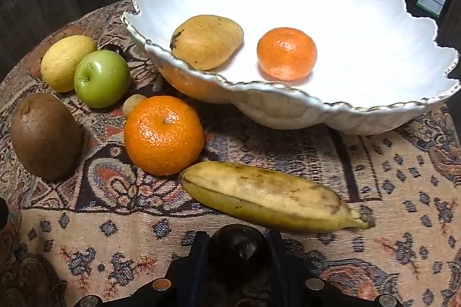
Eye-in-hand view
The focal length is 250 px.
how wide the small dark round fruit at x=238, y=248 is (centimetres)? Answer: 2.6 centimetres.
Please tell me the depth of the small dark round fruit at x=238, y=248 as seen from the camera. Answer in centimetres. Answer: 10.3 centimetres.
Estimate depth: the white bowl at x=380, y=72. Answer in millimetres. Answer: 190 millimetres.
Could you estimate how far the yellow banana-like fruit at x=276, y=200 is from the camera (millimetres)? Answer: 117 millimetres.
